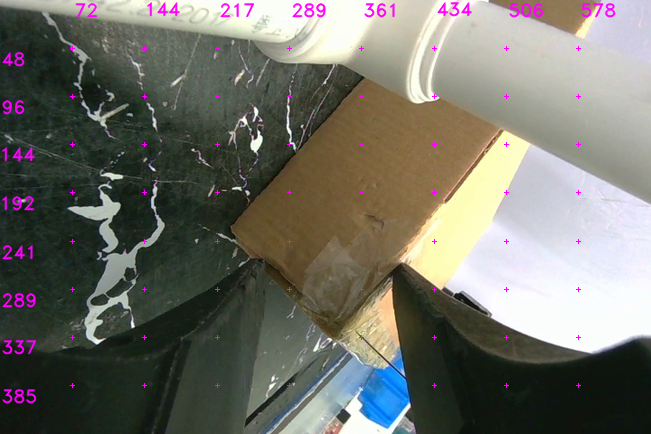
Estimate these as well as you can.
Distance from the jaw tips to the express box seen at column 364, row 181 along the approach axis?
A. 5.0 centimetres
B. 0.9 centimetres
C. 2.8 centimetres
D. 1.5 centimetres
C. 2.8 centimetres
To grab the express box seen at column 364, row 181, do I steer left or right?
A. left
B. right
B. right
